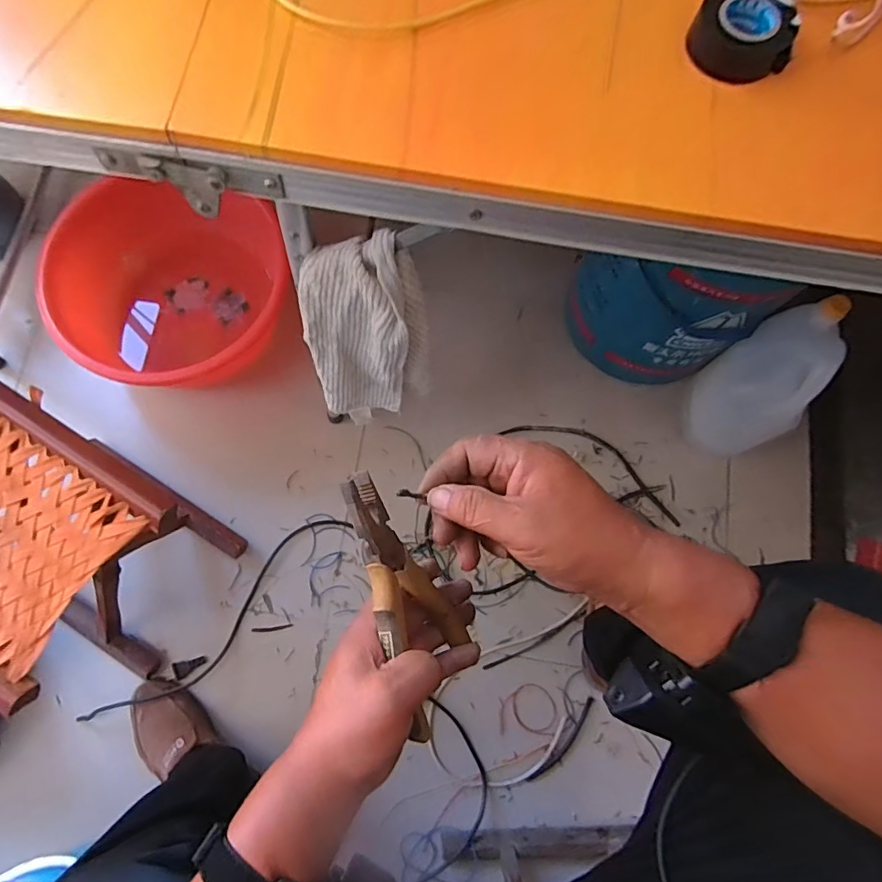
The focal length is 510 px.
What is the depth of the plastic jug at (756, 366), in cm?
71.7
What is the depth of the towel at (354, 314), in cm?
51.8
